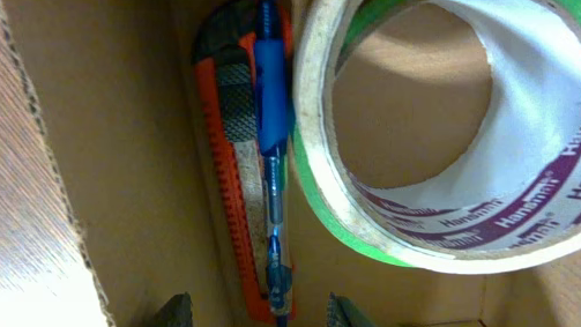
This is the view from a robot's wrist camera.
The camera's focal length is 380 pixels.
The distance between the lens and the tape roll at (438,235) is 108 millimetres.
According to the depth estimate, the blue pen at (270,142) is 138 millimetres from the camera.
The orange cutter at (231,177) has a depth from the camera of 150 millimetres.
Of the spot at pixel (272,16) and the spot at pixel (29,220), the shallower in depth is the spot at pixel (272,16).
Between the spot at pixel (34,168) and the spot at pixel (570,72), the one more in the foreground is the spot at pixel (570,72).
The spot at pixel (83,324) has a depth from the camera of 191 millimetres.
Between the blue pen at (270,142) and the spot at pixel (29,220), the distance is 126 millimetres.
